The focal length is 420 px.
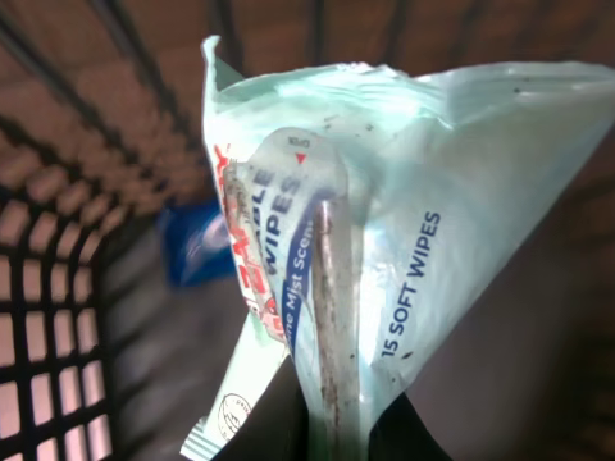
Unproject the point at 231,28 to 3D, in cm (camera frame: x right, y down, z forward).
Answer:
(-3.0, -7.9, 16.4)

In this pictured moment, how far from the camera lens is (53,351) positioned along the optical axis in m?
0.260

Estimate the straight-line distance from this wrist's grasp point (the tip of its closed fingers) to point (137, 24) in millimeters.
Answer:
141

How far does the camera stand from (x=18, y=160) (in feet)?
0.703

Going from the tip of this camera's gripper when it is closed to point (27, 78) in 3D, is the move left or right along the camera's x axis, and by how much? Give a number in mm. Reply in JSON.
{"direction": "left", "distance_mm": 114}

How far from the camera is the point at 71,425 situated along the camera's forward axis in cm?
26.0

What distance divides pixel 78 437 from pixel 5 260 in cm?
11.8

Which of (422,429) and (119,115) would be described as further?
(119,115)

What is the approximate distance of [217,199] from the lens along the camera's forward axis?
0.320 m

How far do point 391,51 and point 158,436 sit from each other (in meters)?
0.297

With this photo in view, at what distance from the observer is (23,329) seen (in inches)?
9.51

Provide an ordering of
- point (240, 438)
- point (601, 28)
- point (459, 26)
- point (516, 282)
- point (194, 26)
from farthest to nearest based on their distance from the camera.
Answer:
1. point (516, 282)
2. point (601, 28)
3. point (459, 26)
4. point (194, 26)
5. point (240, 438)

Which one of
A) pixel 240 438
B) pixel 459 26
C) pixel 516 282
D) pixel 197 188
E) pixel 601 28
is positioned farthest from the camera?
pixel 516 282

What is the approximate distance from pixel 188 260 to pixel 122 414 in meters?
0.120

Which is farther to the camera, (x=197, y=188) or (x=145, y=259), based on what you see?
(x=145, y=259)

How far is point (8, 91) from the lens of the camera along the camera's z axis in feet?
0.568

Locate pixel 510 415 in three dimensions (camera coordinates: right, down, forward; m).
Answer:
(0.152, 0.138, 0.301)

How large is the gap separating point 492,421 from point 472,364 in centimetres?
4.3

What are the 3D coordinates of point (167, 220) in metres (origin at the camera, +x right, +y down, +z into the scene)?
(-0.105, -0.007, 0.319)

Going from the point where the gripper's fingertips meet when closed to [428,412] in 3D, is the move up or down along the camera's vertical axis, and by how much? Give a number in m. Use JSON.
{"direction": "down", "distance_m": 0.100}

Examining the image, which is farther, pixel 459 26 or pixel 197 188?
pixel 197 188

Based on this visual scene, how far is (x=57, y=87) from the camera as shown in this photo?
0.177 m

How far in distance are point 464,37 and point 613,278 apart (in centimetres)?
21.4

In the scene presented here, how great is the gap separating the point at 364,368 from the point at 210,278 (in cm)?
26.6

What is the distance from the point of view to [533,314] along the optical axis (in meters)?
0.321

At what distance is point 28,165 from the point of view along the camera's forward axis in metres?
0.221

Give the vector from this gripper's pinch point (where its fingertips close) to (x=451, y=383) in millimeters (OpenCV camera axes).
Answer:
(104, 81, 210)
